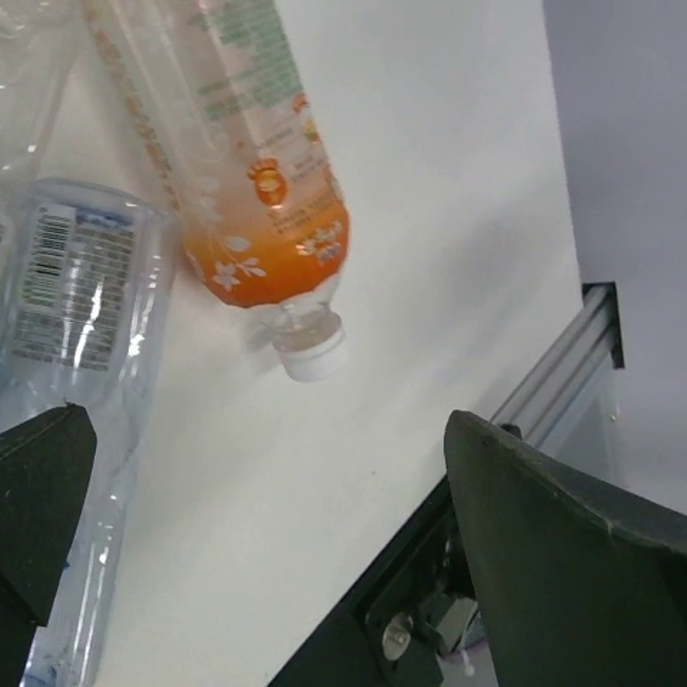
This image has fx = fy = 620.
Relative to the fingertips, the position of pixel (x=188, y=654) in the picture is lower.
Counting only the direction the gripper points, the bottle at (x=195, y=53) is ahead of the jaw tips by 11.1 centimetres.
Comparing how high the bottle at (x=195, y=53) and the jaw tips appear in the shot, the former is higher.
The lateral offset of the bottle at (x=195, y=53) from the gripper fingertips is 2.5 centimetres left.
